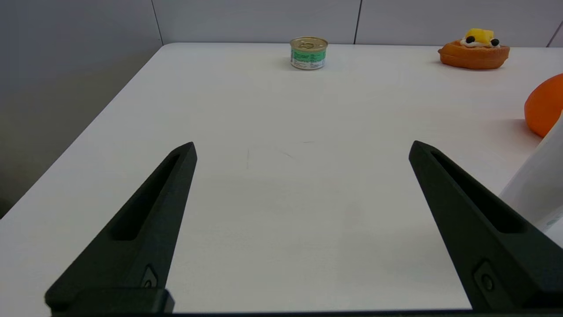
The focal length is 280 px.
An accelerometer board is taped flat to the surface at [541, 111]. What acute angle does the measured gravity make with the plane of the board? About 8 degrees.
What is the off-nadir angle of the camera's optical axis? About 50 degrees.
